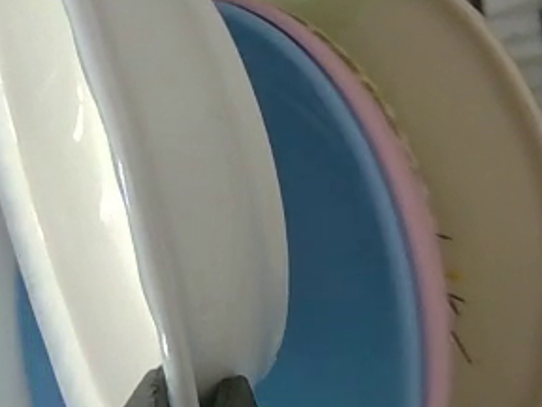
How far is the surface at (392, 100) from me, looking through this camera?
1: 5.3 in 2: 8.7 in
2
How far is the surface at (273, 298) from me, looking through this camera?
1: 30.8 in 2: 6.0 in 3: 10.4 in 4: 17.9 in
2
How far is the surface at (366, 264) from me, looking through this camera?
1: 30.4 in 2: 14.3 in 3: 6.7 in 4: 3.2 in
3
